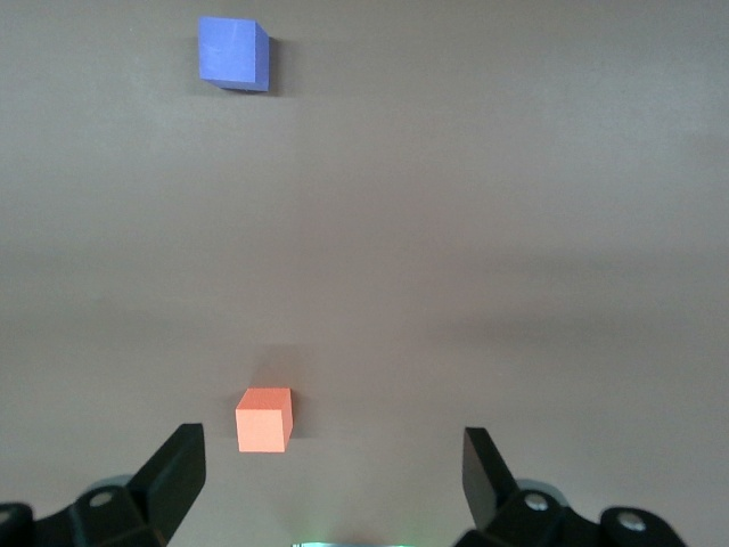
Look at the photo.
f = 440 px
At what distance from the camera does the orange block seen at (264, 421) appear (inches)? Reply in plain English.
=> The orange block seen at (264, 421) is at a depth of 22.3 in.
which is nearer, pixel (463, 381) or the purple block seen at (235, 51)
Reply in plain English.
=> Of the two, pixel (463, 381) and the purple block seen at (235, 51), the one nearest the camera is the purple block seen at (235, 51).
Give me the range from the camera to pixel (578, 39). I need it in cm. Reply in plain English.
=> In camera coordinates, pixel (578, 39) has a depth of 50.0 cm.
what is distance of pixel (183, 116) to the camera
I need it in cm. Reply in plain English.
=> Pixel (183, 116) sits 52.5 cm from the camera.
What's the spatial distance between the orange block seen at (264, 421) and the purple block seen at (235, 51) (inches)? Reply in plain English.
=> The vector from the orange block seen at (264, 421) to the purple block seen at (235, 51) has a length of 17.1 in.
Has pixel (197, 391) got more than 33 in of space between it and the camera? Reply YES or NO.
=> NO
